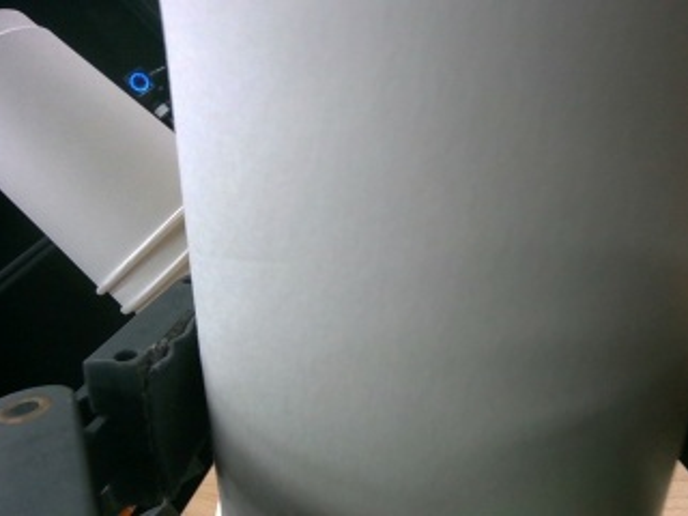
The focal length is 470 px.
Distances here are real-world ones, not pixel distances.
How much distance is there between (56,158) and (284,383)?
0.200 meters

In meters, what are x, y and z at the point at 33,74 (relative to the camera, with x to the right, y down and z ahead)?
(-0.130, -0.077, 0.207)

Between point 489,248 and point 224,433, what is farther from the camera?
point 224,433

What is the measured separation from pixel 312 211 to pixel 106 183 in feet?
0.646

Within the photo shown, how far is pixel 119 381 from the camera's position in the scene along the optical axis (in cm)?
6.5

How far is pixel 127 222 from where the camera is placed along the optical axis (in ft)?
0.719

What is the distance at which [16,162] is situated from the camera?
21.1cm

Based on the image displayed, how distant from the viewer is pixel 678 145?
43 mm

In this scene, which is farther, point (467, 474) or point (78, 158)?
point (78, 158)

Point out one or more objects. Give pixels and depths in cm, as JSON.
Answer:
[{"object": "cup wall", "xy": [467, 259], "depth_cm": 4.8}]

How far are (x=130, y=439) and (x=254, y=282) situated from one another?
3.2cm

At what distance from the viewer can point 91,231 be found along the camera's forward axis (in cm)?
22.0

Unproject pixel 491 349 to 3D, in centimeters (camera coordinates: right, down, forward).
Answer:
(1.6, 1.0, 5.1)

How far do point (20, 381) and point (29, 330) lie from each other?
12.6cm

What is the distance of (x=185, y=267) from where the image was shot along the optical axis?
225 millimetres

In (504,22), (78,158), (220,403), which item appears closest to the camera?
(504,22)

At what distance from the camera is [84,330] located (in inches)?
50.89

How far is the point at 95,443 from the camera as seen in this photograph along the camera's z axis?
0.215ft
